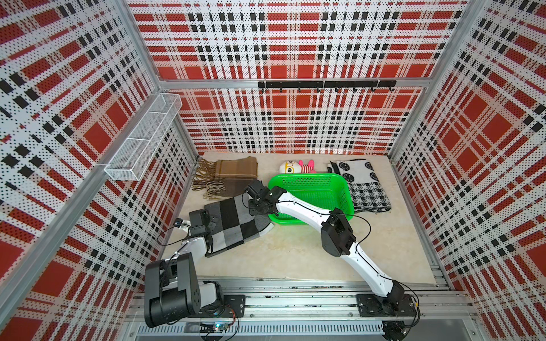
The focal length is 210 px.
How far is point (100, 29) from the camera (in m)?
0.646
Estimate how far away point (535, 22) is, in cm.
55.9
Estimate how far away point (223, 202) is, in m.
1.034
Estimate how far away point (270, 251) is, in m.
0.884
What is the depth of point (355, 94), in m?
0.989
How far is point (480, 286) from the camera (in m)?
0.721
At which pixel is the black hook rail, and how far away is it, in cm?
(316, 85), 90.3 cm
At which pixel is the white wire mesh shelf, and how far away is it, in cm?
(125, 164), 68.9 cm
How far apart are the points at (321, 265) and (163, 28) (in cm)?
108.9
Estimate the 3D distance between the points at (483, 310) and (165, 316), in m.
0.977
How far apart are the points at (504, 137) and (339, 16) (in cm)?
66.6
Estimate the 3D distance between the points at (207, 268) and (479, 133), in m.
1.124
